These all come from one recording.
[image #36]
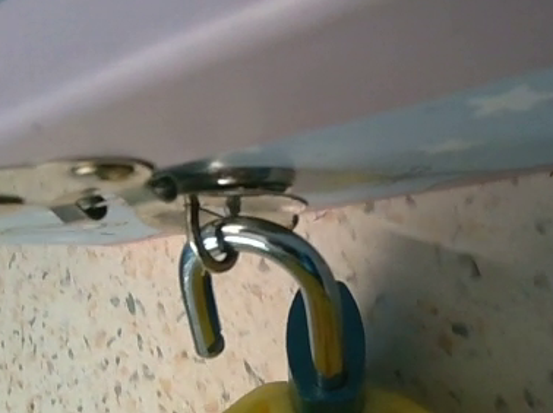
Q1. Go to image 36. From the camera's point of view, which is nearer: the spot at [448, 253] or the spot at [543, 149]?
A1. Looks like the spot at [543, 149].

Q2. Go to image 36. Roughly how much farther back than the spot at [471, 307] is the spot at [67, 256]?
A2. It's 0.067 meters farther away.

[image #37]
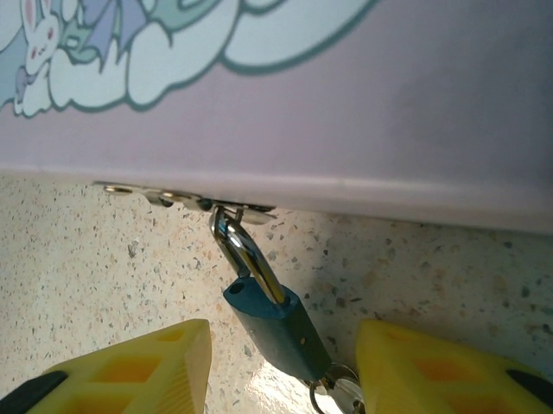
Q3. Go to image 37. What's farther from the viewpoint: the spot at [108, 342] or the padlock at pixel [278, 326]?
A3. Looks like the spot at [108, 342].

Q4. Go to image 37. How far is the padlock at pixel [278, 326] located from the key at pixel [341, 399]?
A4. It's about 0.040 meters.

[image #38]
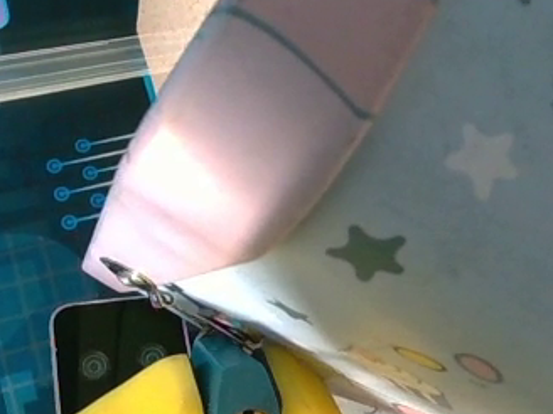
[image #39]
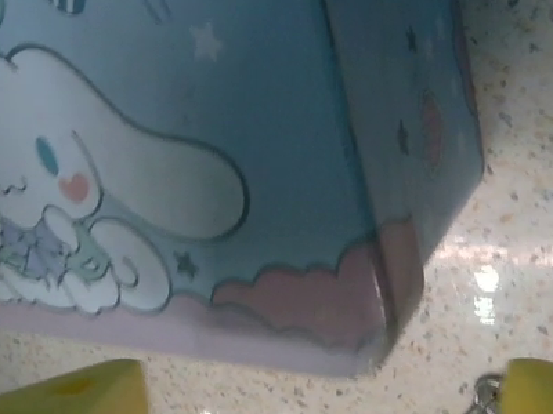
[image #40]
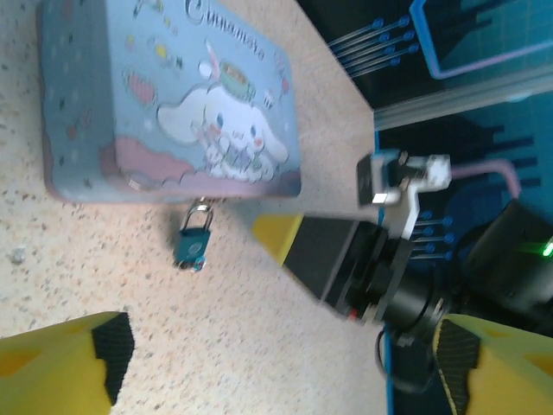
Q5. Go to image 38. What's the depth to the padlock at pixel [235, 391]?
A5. Around 0.112 meters.

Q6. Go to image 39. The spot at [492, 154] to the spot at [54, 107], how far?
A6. Best guess: 0.103 meters.

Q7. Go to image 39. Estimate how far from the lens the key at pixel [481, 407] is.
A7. Around 0.169 meters.

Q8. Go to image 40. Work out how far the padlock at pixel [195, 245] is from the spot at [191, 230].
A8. About 0.010 meters apart.

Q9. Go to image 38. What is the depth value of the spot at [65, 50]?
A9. Estimated at 0.815 meters.

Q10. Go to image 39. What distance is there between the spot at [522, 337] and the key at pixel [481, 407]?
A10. Just about 0.032 meters.

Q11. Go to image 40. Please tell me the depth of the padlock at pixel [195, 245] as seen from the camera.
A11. It's 0.246 meters away.

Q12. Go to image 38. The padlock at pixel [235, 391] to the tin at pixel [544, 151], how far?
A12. Around 0.072 meters.

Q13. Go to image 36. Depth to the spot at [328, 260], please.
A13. 0.109 meters or so.

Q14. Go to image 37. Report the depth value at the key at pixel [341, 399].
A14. Its depth is about 0.096 meters.

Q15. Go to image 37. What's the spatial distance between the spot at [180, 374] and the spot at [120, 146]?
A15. My estimate is 0.049 meters.

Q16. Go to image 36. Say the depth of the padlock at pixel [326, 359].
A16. The camera is 0.079 meters from the padlock at pixel [326, 359].

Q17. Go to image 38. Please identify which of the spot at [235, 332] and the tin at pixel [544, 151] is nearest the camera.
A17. The tin at pixel [544, 151] is closest.

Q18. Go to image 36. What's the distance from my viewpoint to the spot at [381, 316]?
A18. Depth: 0.101 meters.

